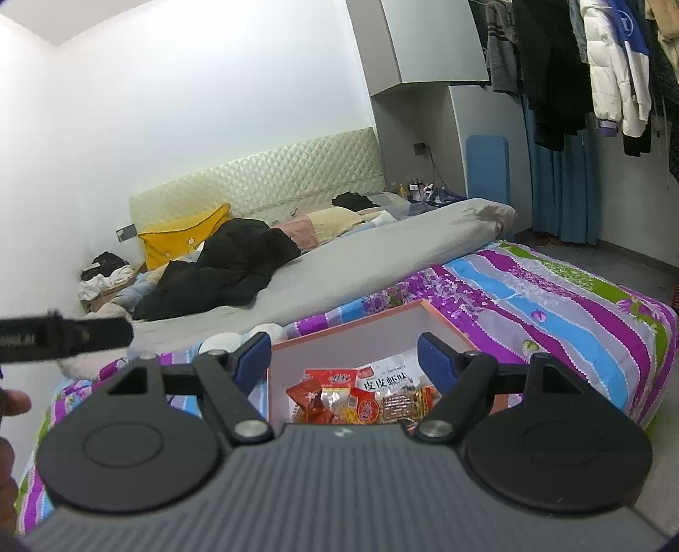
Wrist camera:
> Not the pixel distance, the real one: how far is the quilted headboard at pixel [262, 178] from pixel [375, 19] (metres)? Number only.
1.33
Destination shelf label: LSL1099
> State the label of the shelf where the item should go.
The item should go to the shelf labelled LSL1099.
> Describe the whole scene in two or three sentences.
A gripper with two dark jaws is in the foreground, in front of an open box holding packaged snacks. Behind it is an untidy bed with a colourful striped cover, a grey blanket, a black garment and a yellow item near the headboard. Clothes hang at the upper right, near a grey cabinet and a blue curtain.
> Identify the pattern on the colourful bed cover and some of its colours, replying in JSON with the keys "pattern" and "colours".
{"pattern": "stripes with floral motifs", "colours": ["purple", "blue", "green", "white"]}
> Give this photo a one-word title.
Bedroom
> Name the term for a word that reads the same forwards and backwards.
A palindrome
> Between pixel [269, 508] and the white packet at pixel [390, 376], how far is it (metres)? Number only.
0.57
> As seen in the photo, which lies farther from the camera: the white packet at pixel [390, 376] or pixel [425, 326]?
pixel [425, 326]
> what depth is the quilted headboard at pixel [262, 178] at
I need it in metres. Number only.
2.03
